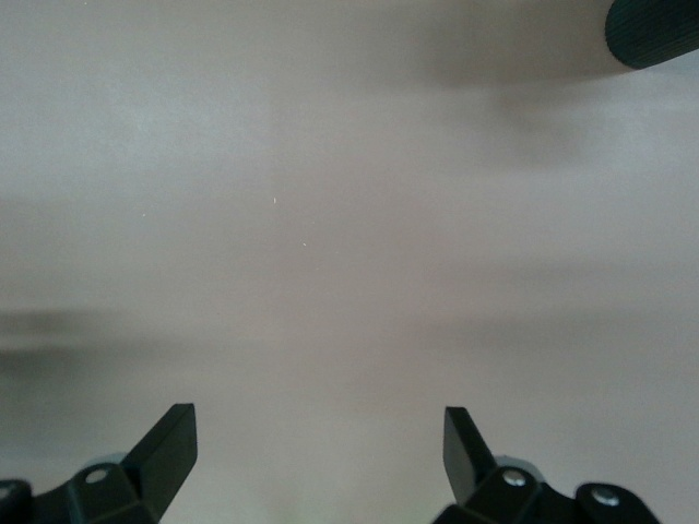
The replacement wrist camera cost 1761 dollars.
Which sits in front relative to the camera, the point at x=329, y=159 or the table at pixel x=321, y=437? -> Comparing how far the point at x=329, y=159 and the table at pixel x=321, y=437 are from the camera, the nearer is the point at x=329, y=159.
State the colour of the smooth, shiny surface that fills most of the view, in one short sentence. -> The surface is pale grey.
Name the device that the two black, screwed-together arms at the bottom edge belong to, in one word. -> Gripper
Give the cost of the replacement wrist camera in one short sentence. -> The replacement wrist camera cost 1761 dollars.
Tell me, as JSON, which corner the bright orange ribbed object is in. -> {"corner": "top right", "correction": "The ribbed object is dark green, not bright orange."}
